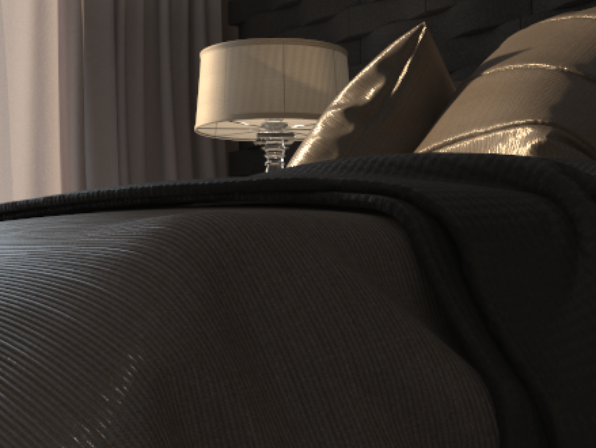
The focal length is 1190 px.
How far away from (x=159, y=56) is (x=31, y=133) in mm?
624

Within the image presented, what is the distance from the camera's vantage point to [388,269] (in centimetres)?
70

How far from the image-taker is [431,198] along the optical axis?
731mm

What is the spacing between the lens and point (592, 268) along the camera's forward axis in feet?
2.47

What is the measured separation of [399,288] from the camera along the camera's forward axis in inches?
27.7

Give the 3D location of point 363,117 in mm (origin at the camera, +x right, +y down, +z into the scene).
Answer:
(116, -191, 2129)

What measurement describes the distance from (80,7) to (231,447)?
3.82m

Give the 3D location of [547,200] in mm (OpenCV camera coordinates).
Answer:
(166, -16, 801)

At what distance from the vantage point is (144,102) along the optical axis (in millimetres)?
4440

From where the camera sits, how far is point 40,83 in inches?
164

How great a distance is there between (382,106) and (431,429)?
1.49 m

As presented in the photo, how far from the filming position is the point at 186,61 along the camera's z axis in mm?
4589

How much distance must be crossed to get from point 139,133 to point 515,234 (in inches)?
148

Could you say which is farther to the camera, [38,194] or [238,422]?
[38,194]

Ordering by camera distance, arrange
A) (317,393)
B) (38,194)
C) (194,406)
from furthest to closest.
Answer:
(38,194)
(317,393)
(194,406)

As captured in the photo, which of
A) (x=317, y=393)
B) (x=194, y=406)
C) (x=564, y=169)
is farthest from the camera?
(x=564, y=169)

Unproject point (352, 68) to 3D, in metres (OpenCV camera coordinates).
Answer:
(0.18, -0.52, 3.94)

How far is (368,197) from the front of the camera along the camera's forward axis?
75 cm

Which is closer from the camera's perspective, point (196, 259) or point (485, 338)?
point (196, 259)

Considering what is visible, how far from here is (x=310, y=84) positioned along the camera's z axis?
10.7 ft

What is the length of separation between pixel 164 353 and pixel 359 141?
1.56m

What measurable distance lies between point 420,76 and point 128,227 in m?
1.43

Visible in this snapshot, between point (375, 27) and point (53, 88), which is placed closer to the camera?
point (375, 27)
